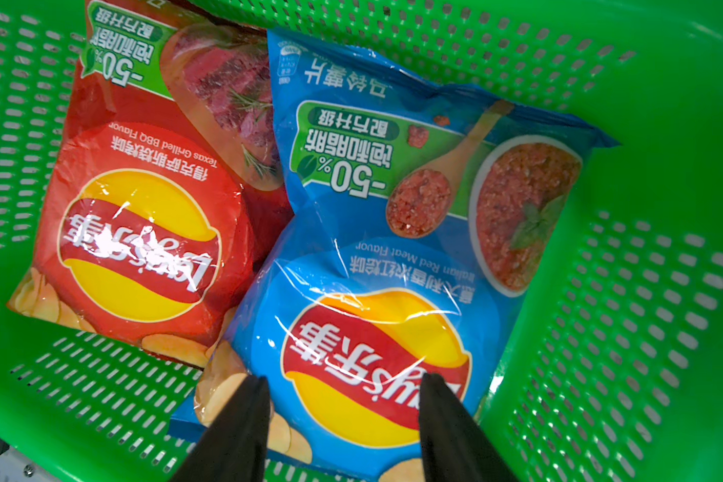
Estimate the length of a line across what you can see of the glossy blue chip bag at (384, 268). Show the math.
Physical size ≈ 18.0 cm
Edge pixels: (320, 467), (443, 86)
Apparent size = √((443 - 320)² + (467 - 86)²) = 400 px
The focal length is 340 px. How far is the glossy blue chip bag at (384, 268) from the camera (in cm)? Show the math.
Distance = focal length × physical size / apparent size = 340 × 18.0 / 400 = 15.3 cm
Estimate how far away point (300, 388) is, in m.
0.155
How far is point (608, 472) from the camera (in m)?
0.138
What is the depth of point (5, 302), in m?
0.212
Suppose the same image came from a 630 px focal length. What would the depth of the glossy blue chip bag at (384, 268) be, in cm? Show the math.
Distance = focal length × physical size / apparent size = 630 × 18.0 / 400 = 28.4 cm
